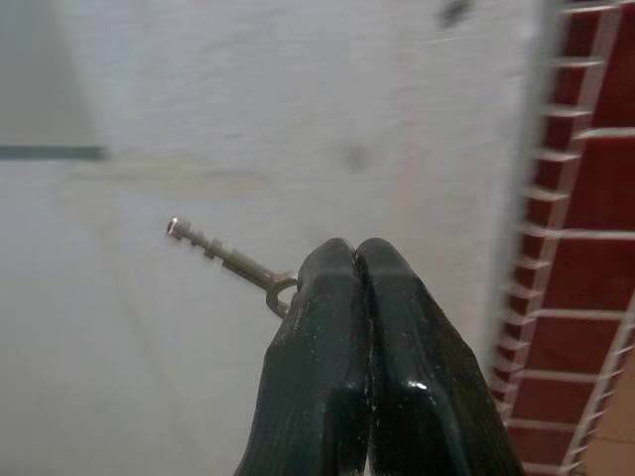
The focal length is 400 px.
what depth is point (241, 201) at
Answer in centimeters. That's 27.1 centimeters.
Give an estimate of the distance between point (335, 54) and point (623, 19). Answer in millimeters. The distance is about 127 millimeters.
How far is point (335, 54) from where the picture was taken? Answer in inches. 8.2 inches, roughly.
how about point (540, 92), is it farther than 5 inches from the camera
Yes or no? Yes
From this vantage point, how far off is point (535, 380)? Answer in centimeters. Depth: 26.8 centimeters.
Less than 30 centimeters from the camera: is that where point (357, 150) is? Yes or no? Yes
